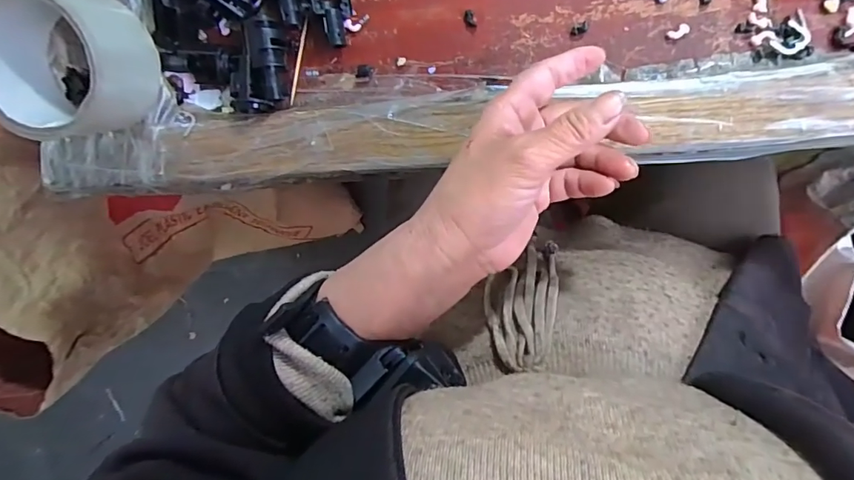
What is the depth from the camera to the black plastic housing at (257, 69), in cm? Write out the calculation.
Edges: (261, 13), (260, 113)
Actual size across the line of sight ≈ 6.5 cm
Apparent size = √((261 − 260)² + (113 − 13)²) = 100 px
Focal length ≈ 460 px
Distance = focal length × actual size ÷ apparent size = 460 × 6.5 ÷ 100 = 29.9 cm
